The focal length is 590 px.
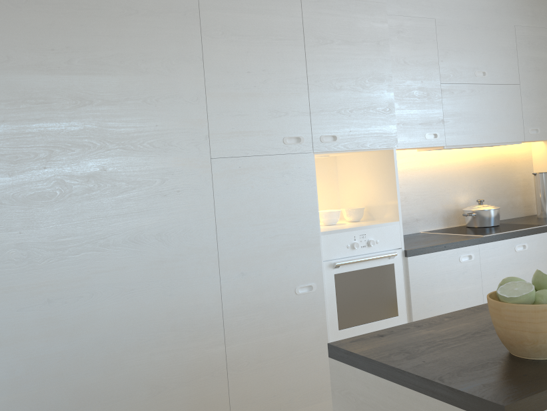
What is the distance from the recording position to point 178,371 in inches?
109

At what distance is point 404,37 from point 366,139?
87 cm

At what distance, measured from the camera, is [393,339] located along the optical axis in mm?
1719

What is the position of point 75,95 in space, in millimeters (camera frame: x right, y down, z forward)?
(-861, -476, 2520)

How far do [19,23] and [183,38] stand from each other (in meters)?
0.73

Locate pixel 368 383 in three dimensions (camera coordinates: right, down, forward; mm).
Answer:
(246, 464, 1582)

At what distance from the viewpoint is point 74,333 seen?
8.31 feet

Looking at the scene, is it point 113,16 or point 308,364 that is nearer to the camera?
point 113,16

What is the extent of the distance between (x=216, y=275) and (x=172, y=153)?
63cm

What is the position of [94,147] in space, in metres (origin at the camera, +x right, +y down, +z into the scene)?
(-0.79, -0.26, 2.57)

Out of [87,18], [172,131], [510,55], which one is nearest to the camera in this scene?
[87,18]

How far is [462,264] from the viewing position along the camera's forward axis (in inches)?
146

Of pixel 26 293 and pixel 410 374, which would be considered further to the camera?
pixel 26 293

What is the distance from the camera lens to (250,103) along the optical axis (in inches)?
116

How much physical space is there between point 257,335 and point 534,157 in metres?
3.17

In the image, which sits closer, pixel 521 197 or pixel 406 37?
pixel 406 37

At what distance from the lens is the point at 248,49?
295cm

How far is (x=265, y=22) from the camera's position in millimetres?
2999

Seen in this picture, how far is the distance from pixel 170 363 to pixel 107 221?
0.72 meters

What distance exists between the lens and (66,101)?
8.21 ft

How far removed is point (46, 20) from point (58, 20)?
5 cm

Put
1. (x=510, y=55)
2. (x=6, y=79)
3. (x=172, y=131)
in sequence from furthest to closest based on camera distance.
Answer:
(x=510, y=55) > (x=172, y=131) > (x=6, y=79)

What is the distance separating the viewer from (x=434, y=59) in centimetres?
388
